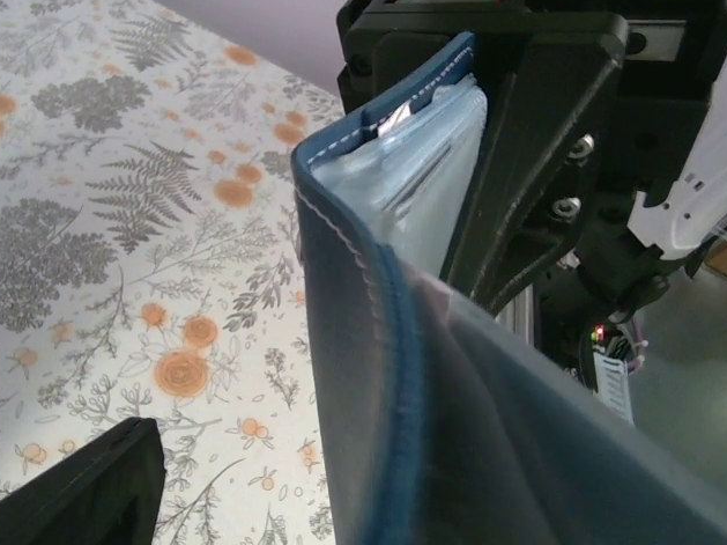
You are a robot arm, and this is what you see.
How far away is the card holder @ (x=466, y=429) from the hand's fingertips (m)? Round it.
~0.05 m
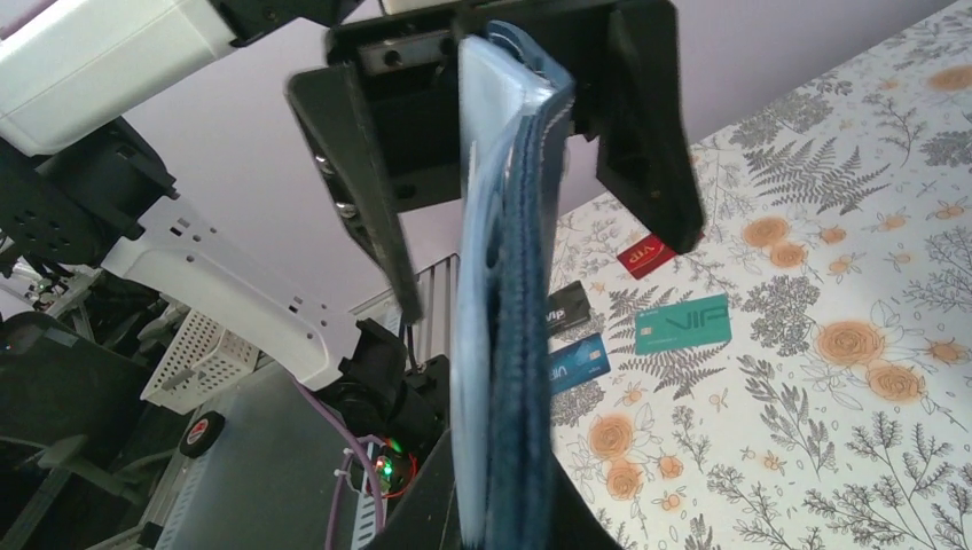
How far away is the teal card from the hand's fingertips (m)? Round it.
~0.40 m
